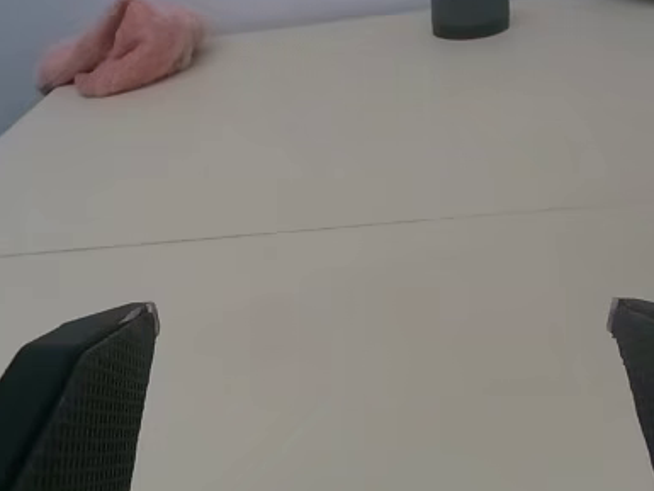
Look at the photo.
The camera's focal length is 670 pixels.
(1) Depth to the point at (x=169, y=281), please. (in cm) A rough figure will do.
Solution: Roughly 31 centimetres
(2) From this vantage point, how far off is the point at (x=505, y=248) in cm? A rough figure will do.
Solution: Roughly 29 centimetres
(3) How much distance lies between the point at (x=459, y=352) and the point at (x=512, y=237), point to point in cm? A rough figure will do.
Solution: Roughly 8 centimetres
